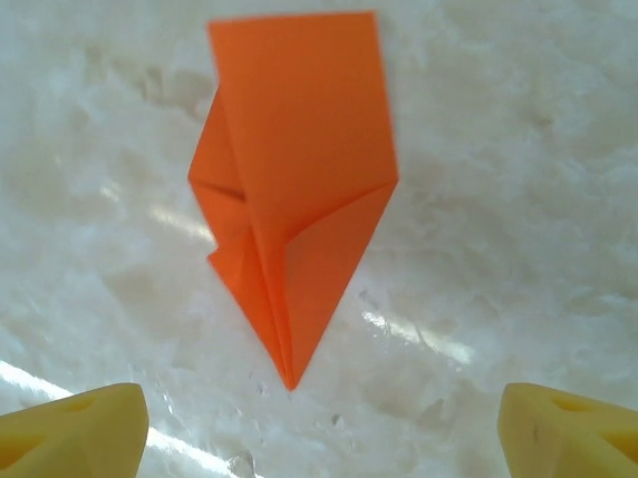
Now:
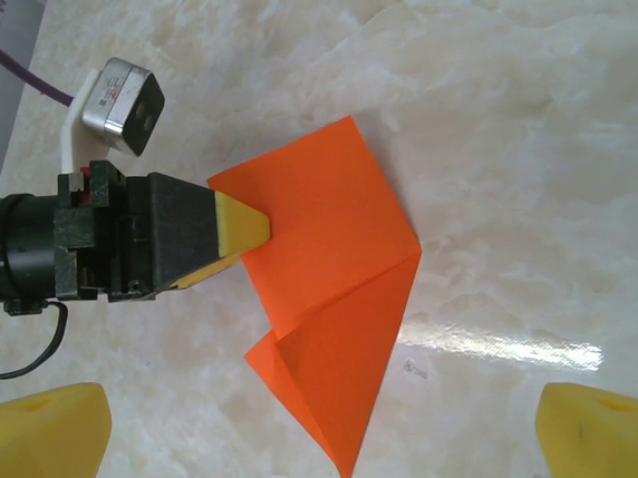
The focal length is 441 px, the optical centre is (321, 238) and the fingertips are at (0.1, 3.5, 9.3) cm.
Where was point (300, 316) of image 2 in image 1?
[296, 218]
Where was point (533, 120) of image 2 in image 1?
[534, 131]
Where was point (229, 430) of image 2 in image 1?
[113, 308]
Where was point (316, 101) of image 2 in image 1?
out of view
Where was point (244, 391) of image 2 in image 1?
[151, 270]
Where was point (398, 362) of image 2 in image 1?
[355, 288]
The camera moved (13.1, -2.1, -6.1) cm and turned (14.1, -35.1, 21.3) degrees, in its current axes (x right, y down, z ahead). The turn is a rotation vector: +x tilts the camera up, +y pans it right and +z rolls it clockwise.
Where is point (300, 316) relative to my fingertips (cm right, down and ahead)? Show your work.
Match in image 1: (296, 218)
Lens distortion: small
Without the rotation = (296, 218) rotated by (-14.1, 35.1, -21.3) degrees = (608, 289)
Parallax in x = 608 - 300 = 308 px
Pixels from centre = 608 - 321 = 287 px
Depth = (focal length * move right - pixels from centre * move ahead) / parallax = (441 * 13.1 - 287 * (-6.1)) / 308 = (5777.1 - (-1750.7)) / 308 = 7527.8 / 308 = 24.4 cm
Right of the camera = (x - centre x) * depth / focal length = (300 - 321) * 24.4 / 441 = -1.2 cm
Down from the camera = (y - centre y) * depth / focal length = (316 - 238) * 24.4 / 441 = 4.3 cm
From the fingertips = (right, down, depth) - fingertips = (-1.2, 4.3, 24.4) - (0.1, 3.5, 9.3) = (-1.3, 0.8, 15.1) cm
If I closed now, would that point be between the fingertips? no
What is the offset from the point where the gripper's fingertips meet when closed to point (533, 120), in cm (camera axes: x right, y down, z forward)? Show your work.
Match in image 1: (534, 131)
Lens distortion: small
Without the rotation = (534, 131) rotated by (-14.1, 35.1, -21.3) degrees = (955, 25)
Parallax in x = 955 - 533 = 422 px
Pixels from centre = 955 - 321 = 634 px
Depth = (focal length * move right - pixels from centre * move ahead) / parallax = (441 * 13.1 - 634 * (-6.1)) / 422 = (5777.1 - (-3867.4)) / 422 = 9644.5 / 422 = 22.9 cm
Right of the camera = (x - centre x) * depth / focal length = (533 - 321) * 22.9 / 441 = 11.0 cm
Down from the camera = (y - centre y) * depth / focal length = (120 - 238) * 22.9 / 441 = -6.1 cm
From the fingertips = (right, down, depth) - fingertips = (11.0, -6.1, 22.9) - (0.1, 3.5, 9.3) = (10.9, -9.6, 13.6) cm
If I closed now, would that point be between the fingertips? no
